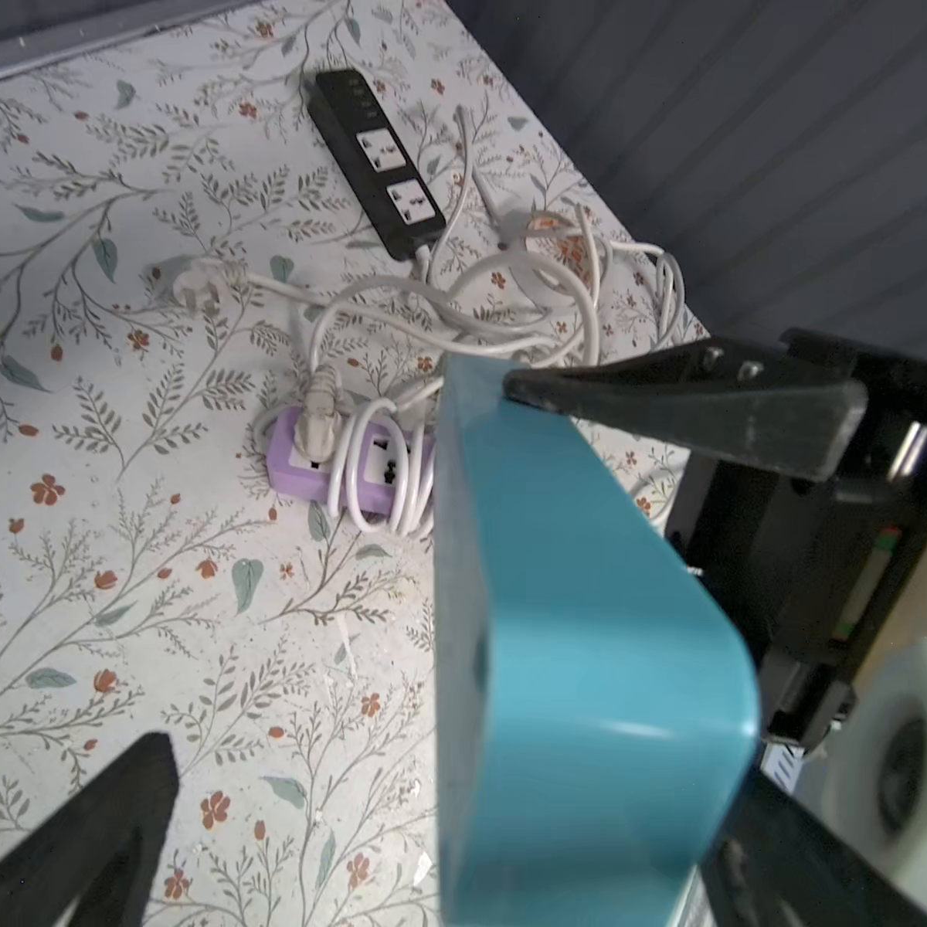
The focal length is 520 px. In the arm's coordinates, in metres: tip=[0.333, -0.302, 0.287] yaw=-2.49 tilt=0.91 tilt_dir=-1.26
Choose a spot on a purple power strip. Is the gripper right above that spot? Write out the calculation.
Purple power strip: pixel (304, 473)
Spot straight below the gripper: (258, 702)
Error right in the image ~ 0.011 m
Error up in the image ~ 0.128 m
Image right, in the arm's axes = (cos(yaw), sin(yaw)) = (cos(-2.49), sin(-2.49)) = (-0.795, -0.606)
Image up, in the arm's axes = (-sin(yaw), cos(yaw)) = (0.606, -0.795)
Move = error right * image right + error up * image up = 0.011 * (-0.795, -0.606) + 0.128 * (0.606, -0.795) = (0.069, -0.108) m
Target = tip + move = (0.333, -0.302) + (0.069, -0.108) = (0.402, -0.410) m
Length of the move = sqrt(0.069**2 + (-0.108)**2) = 0.128 m
Lined up (within 0.02 m)? 0.128 >= 0.02, so no
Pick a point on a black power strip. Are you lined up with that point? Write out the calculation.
Black power strip: pixel (391, 176)
Spot straight below the gripper: (258, 702)
Error right in the image ~ 0.062 m
Error up in the image ~ 0.386 m
Image right, in the arm's axes = (cos(yaw), sin(yaw)) = (cos(-2.49), sin(-2.49)) = (-0.795, -0.606)
Image up, in the arm's axes = (-sin(yaw), cos(yaw)) = (0.606, -0.795)
Move = error right * image right + error up * image up = 0.062 * (-0.795, -0.606) + 0.386 * (0.606, -0.795) = (0.185, -0.344) m
Target = tip + move = (0.333, -0.302) + (0.185, -0.344) = (0.518, -0.646) m
Length of the move = sqrt(0.185**2 + (-0.344)**2) = 0.391 m
Lined up (within 0.02 m)? 0.391 >= 0.02, so no
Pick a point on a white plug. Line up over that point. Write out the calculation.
White plug: pixel (196, 284)
Spot straight below the gripper: (258, 702)
Error right in the image ~ -0.072 m
Error up in the image ~ 0.246 m
Image right, in the arm's axes = (cos(yaw), sin(yaw)) = (cos(-2.49), sin(-2.49)) = (-0.795, -0.606)
Image up, in the arm's axes = (-sin(yaw), cos(yaw)) = (0.606, -0.795)
Move = error right * image right + error up * image up = -0.072 * (-0.795, -0.606) + 0.246 * (0.606, -0.795) = (0.206, -0.152) m
Target = tip + move = (0.333, -0.302) + (0.206, -0.152) = (0.539, -0.454) m
Length of the move = sqrt(0.206**2 + (-0.152)**2) = 0.256 m
Lined up already (within 0.02 m)? 0.256 >= 0.02, so no
